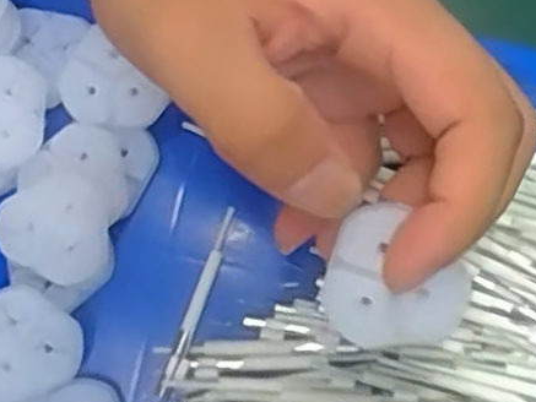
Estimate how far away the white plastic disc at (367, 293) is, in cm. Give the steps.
Edge pixels: (322, 279), (471, 278)
True size ≈ 3.9 cm
Size in the image = √((471 - 322)² + (279 - 278)²) = 149 px
Focal length ≈ 840 px
Depth = focal length × true size / size in the image = 840 × 3.9 / 149 = 22.0 cm
